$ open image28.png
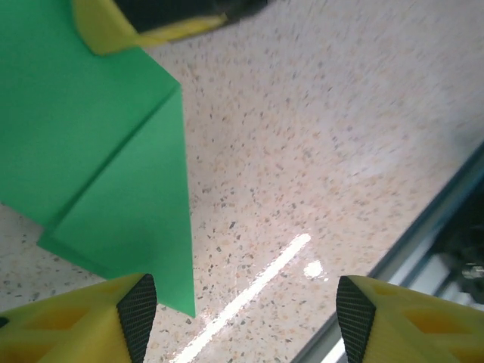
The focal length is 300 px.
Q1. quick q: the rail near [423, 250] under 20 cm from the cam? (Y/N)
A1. N

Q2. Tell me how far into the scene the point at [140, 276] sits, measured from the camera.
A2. The camera is 8.6 cm from the point at [140, 276].

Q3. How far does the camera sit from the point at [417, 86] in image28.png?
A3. Depth: 27.3 cm.

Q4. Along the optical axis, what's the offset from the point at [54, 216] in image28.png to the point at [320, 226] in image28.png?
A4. The point at [320, 226] in image28.png sits 8.4 cm further back.

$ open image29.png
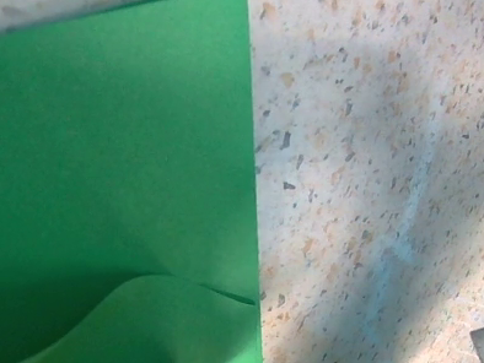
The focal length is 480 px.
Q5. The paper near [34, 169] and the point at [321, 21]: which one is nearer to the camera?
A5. The paper near [34, 169] is the nearer one.

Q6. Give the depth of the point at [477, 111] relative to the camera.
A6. 15.7 cm, roughly.

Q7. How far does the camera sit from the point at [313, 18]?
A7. Roughly 8.7 cm from the viewpoint.

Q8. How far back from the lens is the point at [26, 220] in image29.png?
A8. It's about 5.7 cm away.

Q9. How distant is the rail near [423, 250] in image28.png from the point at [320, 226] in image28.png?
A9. Straight line: 10.4 cm.

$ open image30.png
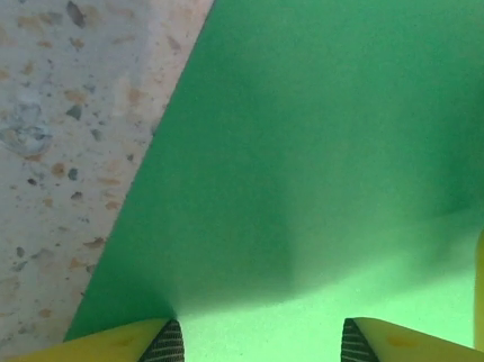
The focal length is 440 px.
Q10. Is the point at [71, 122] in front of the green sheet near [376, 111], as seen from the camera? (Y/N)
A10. Y

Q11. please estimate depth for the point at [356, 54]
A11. Estimated at 8.6 cm.

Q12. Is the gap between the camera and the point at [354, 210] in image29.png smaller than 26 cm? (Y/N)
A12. Y

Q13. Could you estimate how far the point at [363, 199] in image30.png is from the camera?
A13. About 9.9 cm.

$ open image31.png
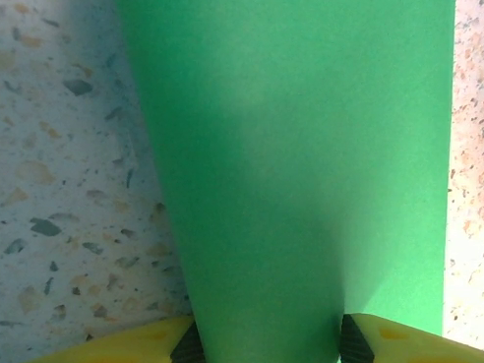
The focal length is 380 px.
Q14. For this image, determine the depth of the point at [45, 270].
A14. Depth: 7.5 cm.

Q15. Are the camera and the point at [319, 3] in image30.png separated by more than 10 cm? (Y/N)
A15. N

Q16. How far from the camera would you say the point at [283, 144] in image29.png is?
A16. I'd estimate 9.2 cm.

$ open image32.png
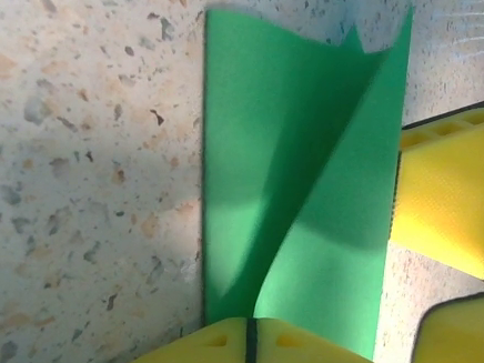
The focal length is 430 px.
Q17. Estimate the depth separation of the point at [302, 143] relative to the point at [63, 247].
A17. 4.2 cm more distance.

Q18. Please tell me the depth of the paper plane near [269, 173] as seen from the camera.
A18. The paper plane near [269, 173] sits about 9.7 cm away.

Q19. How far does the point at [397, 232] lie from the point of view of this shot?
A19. Close to 13.6 cm.

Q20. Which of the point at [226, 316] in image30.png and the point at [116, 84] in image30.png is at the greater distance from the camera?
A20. I think the point at [226, 316] in image30.png.

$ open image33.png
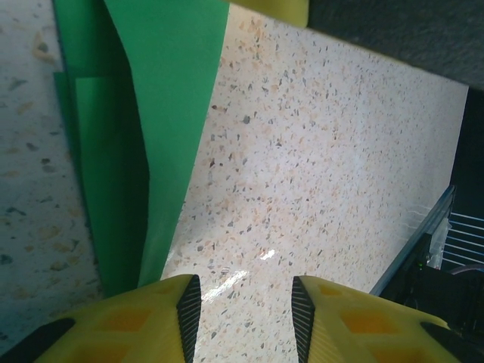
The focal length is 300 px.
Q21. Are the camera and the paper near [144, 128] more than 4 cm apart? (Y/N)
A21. Y

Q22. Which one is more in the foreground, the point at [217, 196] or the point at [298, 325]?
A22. It looks like the point at [298, 325] is nearer.

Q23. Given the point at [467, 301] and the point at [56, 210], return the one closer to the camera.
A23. It's the point at [56, 210].

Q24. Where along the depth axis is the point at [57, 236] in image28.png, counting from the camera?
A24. The camera is 13.6 cm from the point at [57, 236] in image28.png.

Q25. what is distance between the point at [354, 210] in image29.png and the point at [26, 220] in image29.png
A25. 8.3 cm or so.

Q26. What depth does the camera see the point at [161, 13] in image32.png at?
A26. It's roughly 7.4 cm from the lens.

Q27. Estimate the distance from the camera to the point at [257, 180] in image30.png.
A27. Roughly 8.7 cm from the viewpoint.

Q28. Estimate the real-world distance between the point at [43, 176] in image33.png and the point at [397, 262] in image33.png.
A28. About 38.4 cm.

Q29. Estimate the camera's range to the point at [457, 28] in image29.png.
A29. The camera is 12.8 cm from the point at [457, 28] in image29.png.

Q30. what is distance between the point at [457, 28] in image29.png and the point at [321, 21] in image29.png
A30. ~5.7 cm

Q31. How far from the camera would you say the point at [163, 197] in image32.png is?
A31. Close to 7.9 cm.

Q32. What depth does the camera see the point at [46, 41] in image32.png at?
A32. I'd estimate 5.9 cm.

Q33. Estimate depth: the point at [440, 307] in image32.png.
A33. Somewhere near 6.7 cm.

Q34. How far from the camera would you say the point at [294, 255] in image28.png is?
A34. The depth is 20.9 cm.

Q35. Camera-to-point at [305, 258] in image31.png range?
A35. The point at [305, 258] in image31.png sits about 8.5 cm away.

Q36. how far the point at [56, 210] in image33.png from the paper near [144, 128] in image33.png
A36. Just about 3.0 cm.

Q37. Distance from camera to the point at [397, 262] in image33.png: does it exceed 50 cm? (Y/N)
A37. N

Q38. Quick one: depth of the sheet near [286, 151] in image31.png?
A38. It's about 7.7 cm away.

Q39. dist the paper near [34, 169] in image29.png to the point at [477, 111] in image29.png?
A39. Estimated: 14.2 cm.

